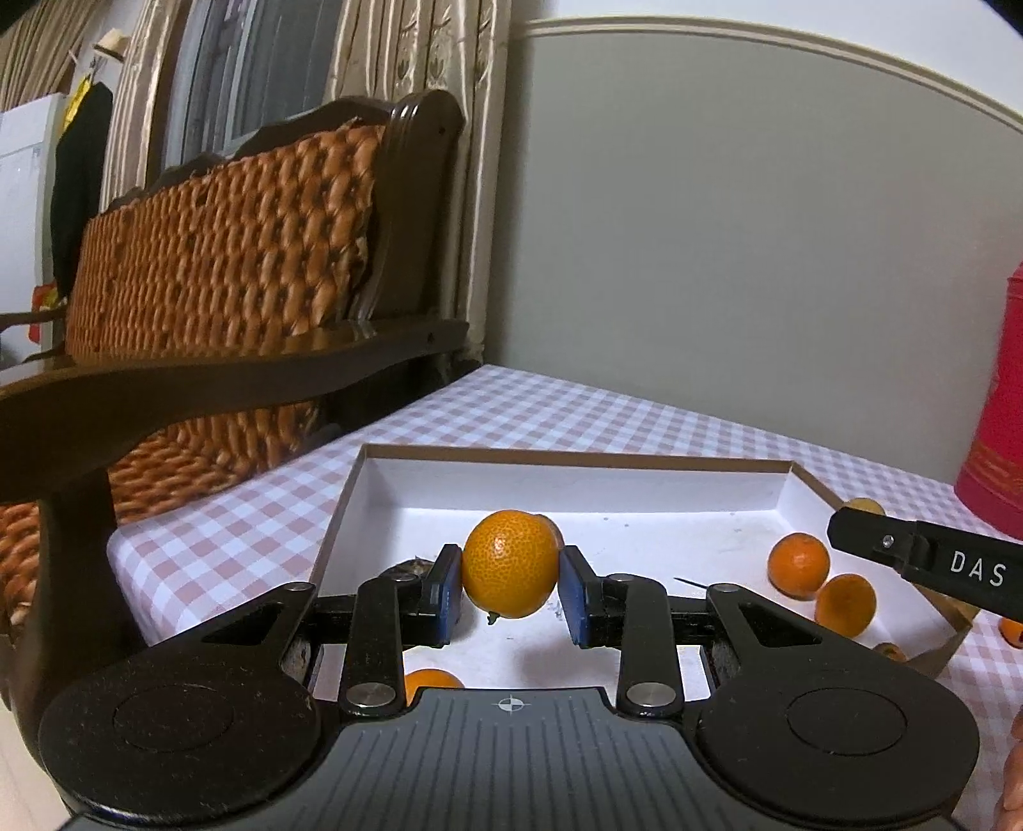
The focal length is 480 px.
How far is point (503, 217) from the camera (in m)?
0.650
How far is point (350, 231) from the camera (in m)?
0.532
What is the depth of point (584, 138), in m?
0.560
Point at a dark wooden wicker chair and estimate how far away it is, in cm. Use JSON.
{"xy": [211, 269], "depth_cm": 65.7}
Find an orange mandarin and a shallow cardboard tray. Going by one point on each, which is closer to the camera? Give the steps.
Orange mandarin: at (510, 563), depth ≈ 14.0 cm
Shallow cardboard tray: at (640, 502), depth ≈ 32.7 cm
Depths: 14.0 < 32.7
Answer: orange mandarin
